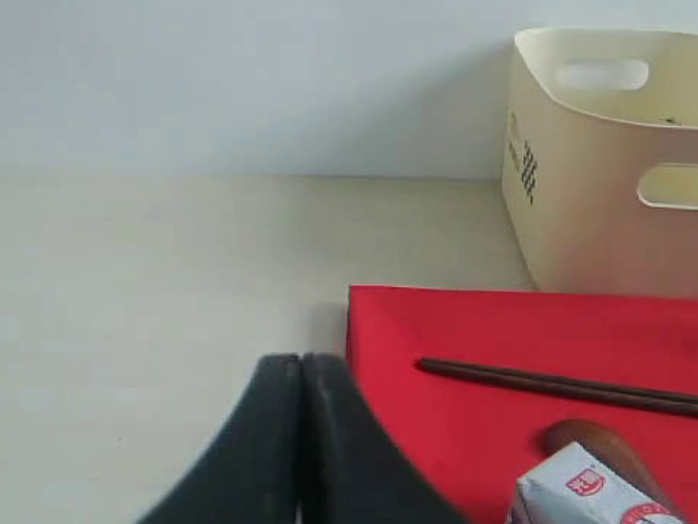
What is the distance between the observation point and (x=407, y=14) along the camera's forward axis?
61.7cm

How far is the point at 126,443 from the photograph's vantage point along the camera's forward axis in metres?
0.391

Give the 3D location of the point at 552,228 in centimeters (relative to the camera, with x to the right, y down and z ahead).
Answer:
(13.8, -2.3, 50.8)

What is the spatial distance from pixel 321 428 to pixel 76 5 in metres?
0.620

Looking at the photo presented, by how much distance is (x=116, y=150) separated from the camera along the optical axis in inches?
26.61

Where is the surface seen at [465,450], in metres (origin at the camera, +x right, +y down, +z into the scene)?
(0.059, 0.096, 0.385)

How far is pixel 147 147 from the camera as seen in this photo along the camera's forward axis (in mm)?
674

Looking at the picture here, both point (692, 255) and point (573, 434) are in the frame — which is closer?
point (573, 434)

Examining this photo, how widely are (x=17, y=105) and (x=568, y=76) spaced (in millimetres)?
504

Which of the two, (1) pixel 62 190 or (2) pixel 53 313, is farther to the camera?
(1) pixel 62 190

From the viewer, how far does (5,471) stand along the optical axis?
1.220 ft

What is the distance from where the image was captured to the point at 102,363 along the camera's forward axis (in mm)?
444

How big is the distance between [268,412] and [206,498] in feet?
0.067

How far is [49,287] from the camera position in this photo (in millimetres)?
512

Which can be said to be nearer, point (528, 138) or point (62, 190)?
point (528, 138)

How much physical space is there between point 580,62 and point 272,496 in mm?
630

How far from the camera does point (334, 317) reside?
0.492m

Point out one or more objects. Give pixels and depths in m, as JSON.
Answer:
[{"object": "red cloth", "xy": [451, 335], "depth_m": 0.467}, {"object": "cream bin", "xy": [599, 218], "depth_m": 0.475}, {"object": "table", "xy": [52, 335], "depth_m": 0.466}]
